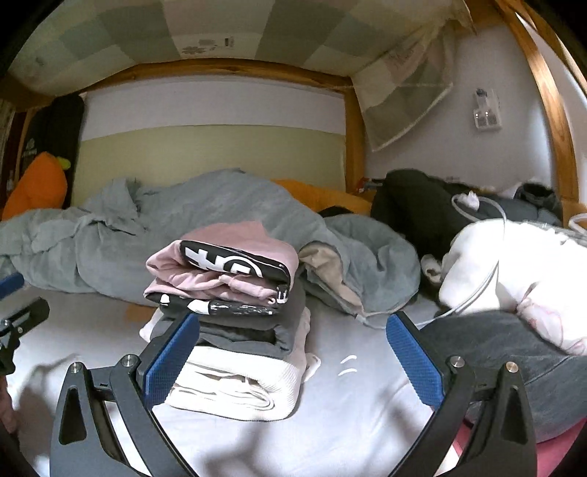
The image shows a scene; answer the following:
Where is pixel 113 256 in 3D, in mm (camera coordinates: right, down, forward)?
(-380, 17, 371)

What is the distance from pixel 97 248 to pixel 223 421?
1.541ft

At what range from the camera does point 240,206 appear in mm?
617

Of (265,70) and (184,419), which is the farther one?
(265,70)

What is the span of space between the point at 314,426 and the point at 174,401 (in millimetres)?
127

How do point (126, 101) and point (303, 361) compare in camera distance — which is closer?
point (303, 361)

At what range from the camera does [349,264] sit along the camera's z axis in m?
0.381

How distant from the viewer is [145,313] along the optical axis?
0.322 metres

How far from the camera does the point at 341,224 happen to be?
57.9cm

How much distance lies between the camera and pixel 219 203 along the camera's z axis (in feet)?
2.105

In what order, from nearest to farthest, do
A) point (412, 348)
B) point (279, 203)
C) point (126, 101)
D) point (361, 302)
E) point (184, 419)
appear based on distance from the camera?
point (412, 348)
point (184, 419)
point (361, 302)
point (279, 203)
point (126, 101)

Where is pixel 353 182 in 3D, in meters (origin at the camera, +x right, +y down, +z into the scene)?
(0.307, -0.337, 1.089)

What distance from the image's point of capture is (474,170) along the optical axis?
19.18 inches

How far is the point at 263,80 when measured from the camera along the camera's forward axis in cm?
89.6

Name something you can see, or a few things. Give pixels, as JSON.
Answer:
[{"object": "unfolded white garment", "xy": [513, 264]}]

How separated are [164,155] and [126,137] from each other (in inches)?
9.76

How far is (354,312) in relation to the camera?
340 mm

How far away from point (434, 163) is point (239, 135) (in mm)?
829
